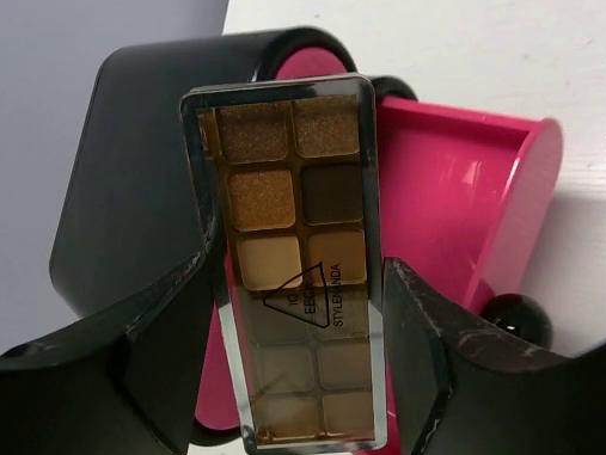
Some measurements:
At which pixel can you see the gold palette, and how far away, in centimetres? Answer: (300,269), 14.0 centimeters
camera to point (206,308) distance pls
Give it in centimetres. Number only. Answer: 13.7
